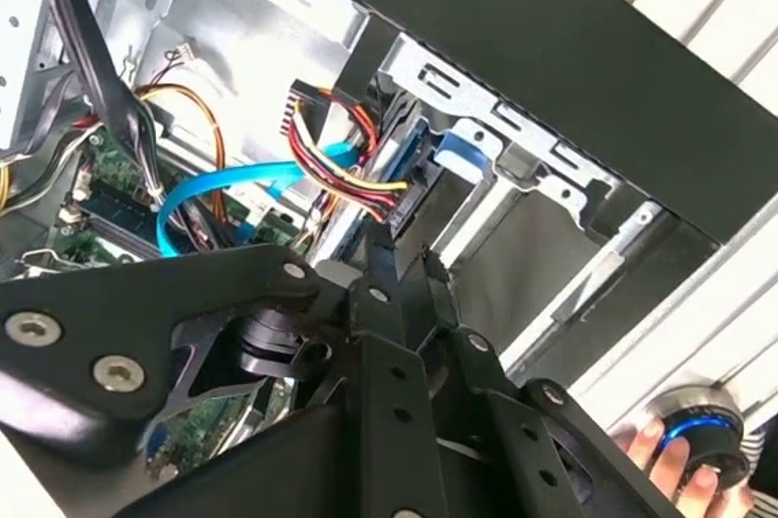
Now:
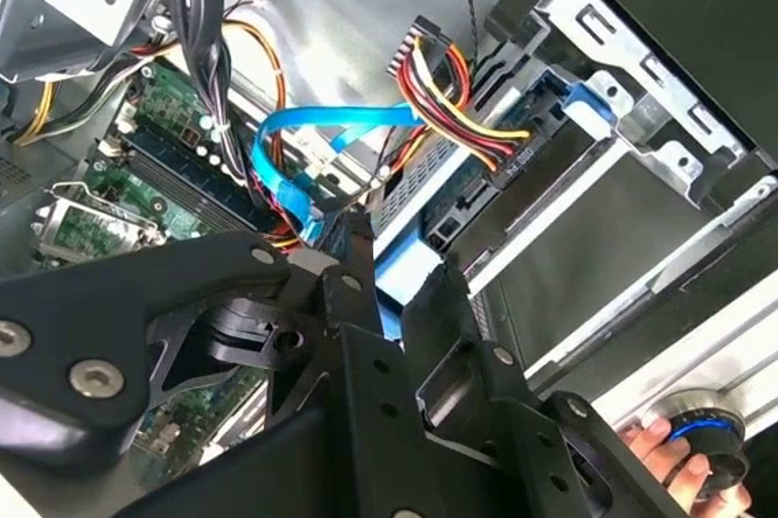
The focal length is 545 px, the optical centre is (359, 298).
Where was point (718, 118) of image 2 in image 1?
[581, 154]
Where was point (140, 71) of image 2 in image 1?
[87, 140]
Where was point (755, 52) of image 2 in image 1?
[597, 91]
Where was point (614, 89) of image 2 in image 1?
[480, 134]
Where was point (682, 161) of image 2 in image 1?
[565, 193]
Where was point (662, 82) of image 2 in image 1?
[517, 126]
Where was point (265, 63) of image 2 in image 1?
[203, 119]
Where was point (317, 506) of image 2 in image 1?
on the gripper
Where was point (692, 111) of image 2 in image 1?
[555, 149]
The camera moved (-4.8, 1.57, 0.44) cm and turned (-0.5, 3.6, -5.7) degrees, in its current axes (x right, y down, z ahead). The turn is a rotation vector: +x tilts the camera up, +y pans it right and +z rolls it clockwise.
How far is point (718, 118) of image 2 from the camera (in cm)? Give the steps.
In image 1: (581, 154)
Lens distortion: small
Corrected for the turn = (581, 154) rotated by (0.5, -3.6, 5.7) degrees = (556, 173)
Shift in x = 556 − 718 = -162 px
Pixels from centre = 556 − 359 = 197 px
Depth = (focal length × move right − pixels from centre × move ahead) ÷ shift = (545 × (-4.8) − 197 × 0.44) ÷ (-162) = (-2616 − 86.68) ÷ (-162) = -2702.68 ÷ (-162) = 16.7 cm
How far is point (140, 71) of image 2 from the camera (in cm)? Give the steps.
In image 1: (87, 140)
Lens distortion: small
Corrected for the turn = (87, 140) rotated by (0.5, -3.6, 5.7) degrees = (60, 100)
Shift in x = 60 − 140 = -80 px
Pixels from centre = 60 − 359 = -299 px
Depth = (focal length × move right − pixels from centre × move ahead) ÷ shift = (545 × (-4.8) − (-299) × 0.44) ÷ (-80) = (-2616 − (-131.56)) ÷ (-80) = -2484.44 ÷ (-80) = 31.1 cm
